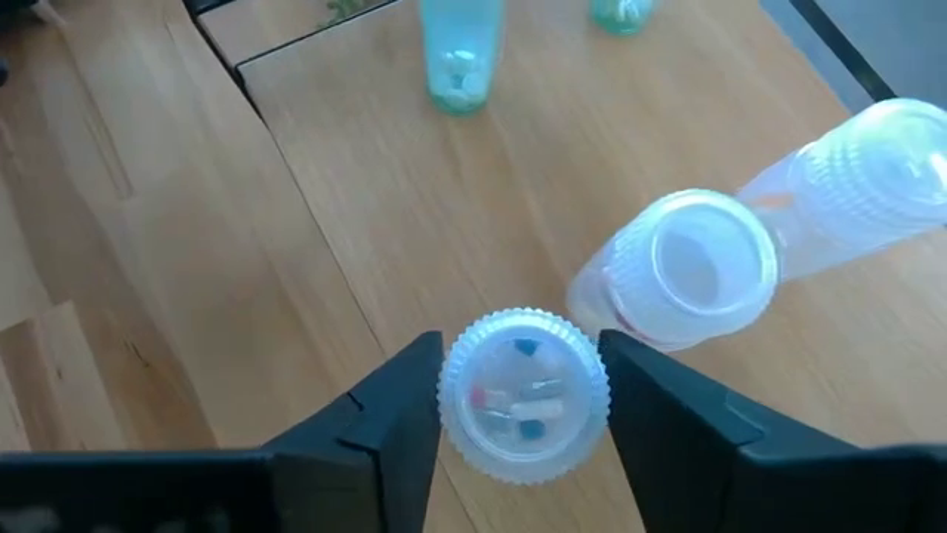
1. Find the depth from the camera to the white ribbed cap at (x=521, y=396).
8.8 centimetres
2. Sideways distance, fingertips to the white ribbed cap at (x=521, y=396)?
0.4 centimetres left
